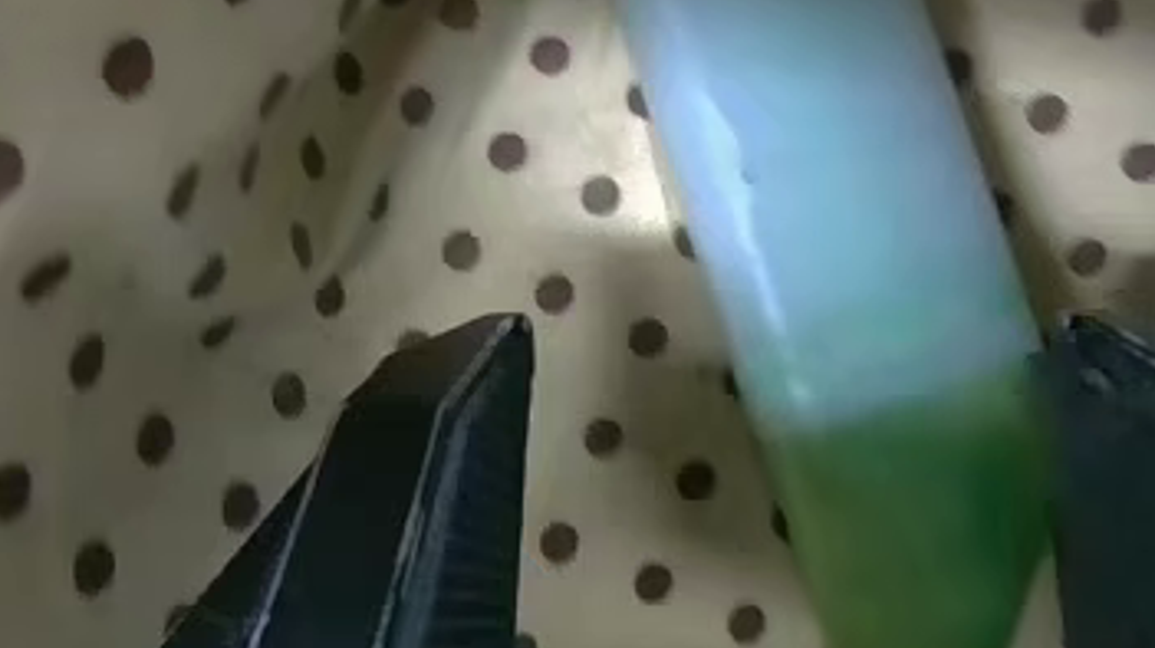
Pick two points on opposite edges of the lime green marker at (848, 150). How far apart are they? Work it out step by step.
Real size ≈ 2.4 cm
Edge pixels: (682, 206), (963, 113)
Size in pixels = sqrt((963 - 682)^2 + (206 - 113)^2) = 296 px
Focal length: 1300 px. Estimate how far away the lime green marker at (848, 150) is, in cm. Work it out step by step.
Depth = focal length * real size / size in pixels = 1300 * 2.4 / 296 = 10.5 cm
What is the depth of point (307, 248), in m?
0.115
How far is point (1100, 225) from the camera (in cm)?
11.5
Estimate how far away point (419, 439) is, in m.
0.075
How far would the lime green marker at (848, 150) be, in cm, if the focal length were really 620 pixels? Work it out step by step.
Depth = focal length * real size / size in pixels = 620 * 2.4 / 296 = 5.0 cm
